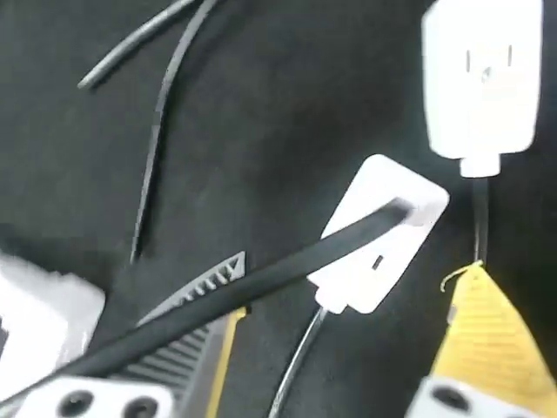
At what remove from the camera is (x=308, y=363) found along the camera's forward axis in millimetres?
178

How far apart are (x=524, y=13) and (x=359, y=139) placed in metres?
0.07

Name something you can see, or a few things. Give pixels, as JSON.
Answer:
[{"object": "thick black strand", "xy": [262, 279]}]

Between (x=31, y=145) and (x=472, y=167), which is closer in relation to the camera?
(x=472, y=167)

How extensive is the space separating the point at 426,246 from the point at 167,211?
11.6cm

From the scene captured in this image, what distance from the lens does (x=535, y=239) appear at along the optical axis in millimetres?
151

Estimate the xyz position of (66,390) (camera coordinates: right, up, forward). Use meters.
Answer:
(-0.040, -0.033, 0.074)

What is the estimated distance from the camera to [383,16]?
0.523ft

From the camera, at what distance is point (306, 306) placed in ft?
0.58

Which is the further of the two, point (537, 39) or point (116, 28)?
point (116, 28)

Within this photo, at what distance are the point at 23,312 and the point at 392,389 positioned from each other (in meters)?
0.16

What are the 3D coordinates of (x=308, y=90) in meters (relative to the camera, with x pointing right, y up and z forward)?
(0.013, 0.052, 0.168)

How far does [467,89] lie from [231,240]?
0.11 meters

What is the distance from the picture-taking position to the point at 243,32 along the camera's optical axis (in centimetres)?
17.2

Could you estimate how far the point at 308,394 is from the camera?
17.9cm

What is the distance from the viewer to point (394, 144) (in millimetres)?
161

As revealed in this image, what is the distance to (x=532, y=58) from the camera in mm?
131
